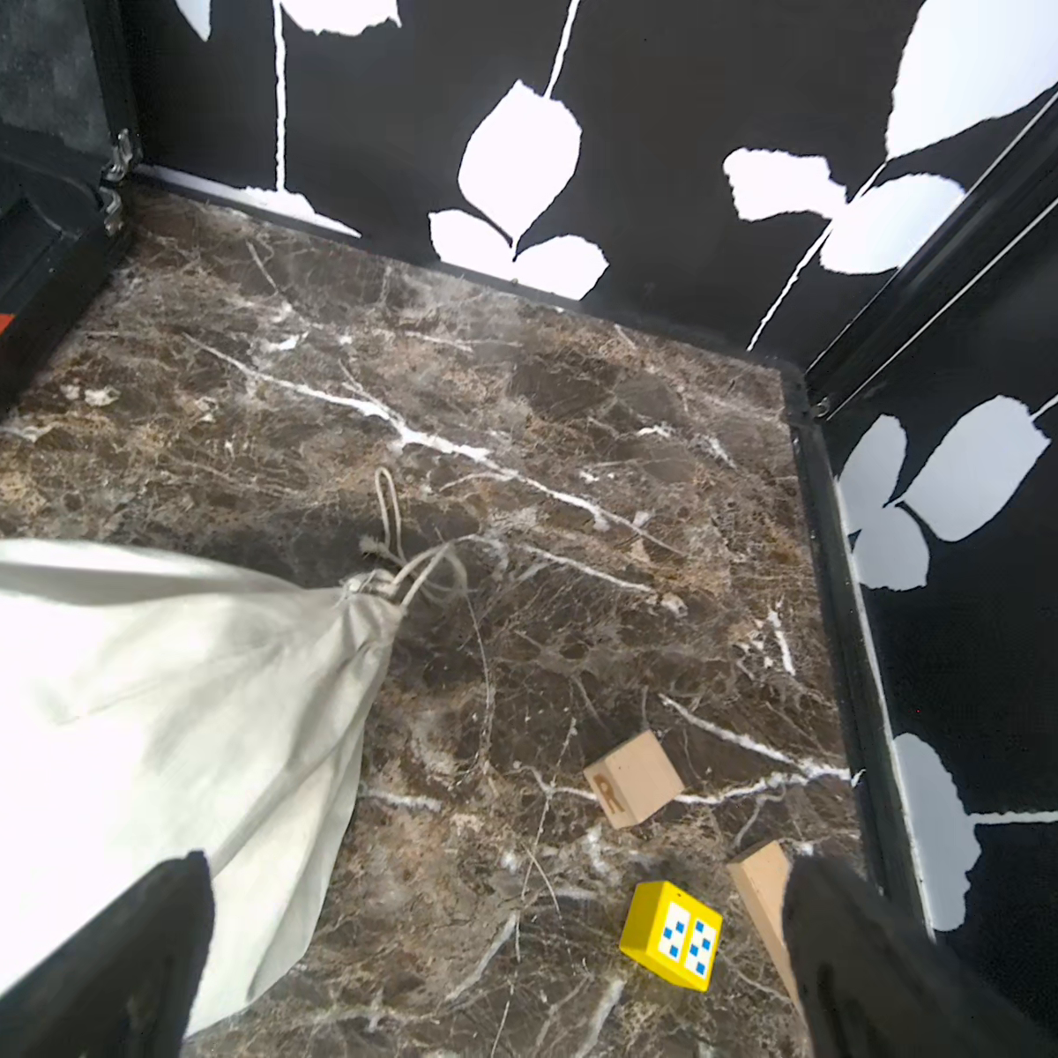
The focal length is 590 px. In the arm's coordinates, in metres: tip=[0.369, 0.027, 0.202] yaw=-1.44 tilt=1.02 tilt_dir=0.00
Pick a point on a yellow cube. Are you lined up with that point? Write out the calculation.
Yellow cube: at (673, 936)
Spot straight below the gripper: (400, 912)
Offset right in the image: about 0.112 m
Offset up in the image: about -0.007 m
Image right, in the arm's axes = (cos(yaw), sin(yaw)) = (cos(-1.44), sin(-1.44)) = (0.130, -0.991)
Image up, in the arm's axes = (-sin(yaw), cos(yaw)) = (0.991, 0.130)
Move = offset right * image right + offset up * image up = 0.112 * (0.130, -0.991) + (-0.007) * (0.991, 0.130) = (0.008, -0.112) m
Target = tip + move = (0.369, 0.027) + (0.008, -0.112) = (0.377, -0.085) m
Length of the move = sqrt(0.008^2 + (-0.112)^2) = 0.112 m
Lined up (within 0.02 m)? 0.112 >= 0.02, so no
